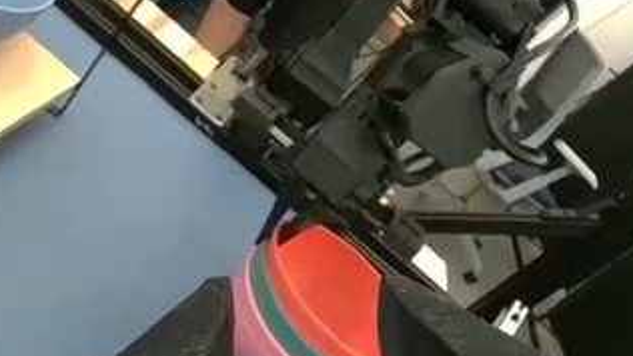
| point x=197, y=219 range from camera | 65 cm |
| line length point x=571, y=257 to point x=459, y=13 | 43 cm |
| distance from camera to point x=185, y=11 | 224 cm |
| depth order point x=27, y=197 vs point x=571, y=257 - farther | point x=571, y=257 |
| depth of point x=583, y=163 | 330 cm |
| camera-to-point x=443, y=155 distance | 45 cm |
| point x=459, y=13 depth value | 50 cm |
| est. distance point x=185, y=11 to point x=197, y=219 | 174 cm |
